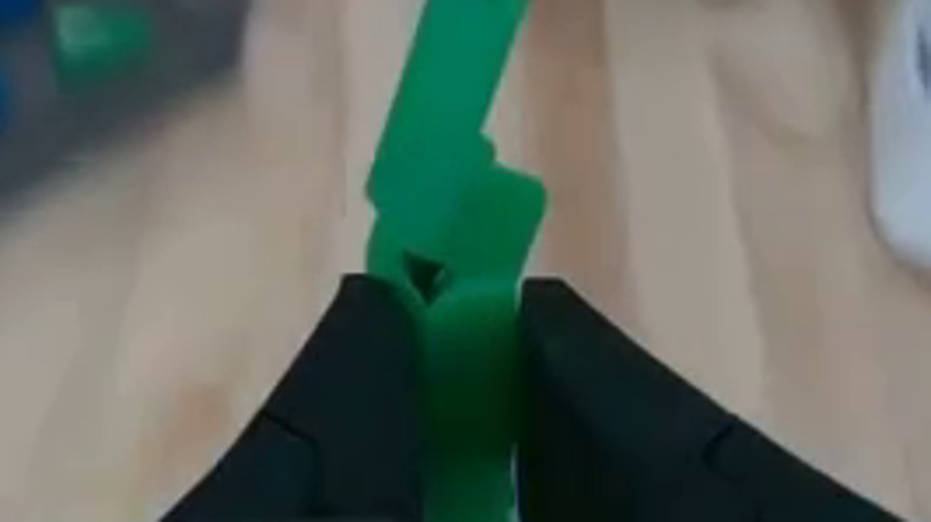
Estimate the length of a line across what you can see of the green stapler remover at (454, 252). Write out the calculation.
Physical size ≈ 1.5 cm
Edge pixels: (368, 247), (529, 257)
Size in pixels = √((529 − 368)² + (257 − 247)²) = 161 px
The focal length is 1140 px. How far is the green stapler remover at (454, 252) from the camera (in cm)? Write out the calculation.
Distance = focal length × physical size ÷ size in pixels = 1140 × 1.5 ÷ 161 = 10.6 cm
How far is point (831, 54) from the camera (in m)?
0.513
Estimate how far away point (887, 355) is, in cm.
40.6
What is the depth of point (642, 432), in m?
0.073
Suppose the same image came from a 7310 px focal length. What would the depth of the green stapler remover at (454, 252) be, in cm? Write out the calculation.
Distance = focal length × physical size ÷ size in pixels = 7310 × 1.5 ÷ 161 = 68.1 cm
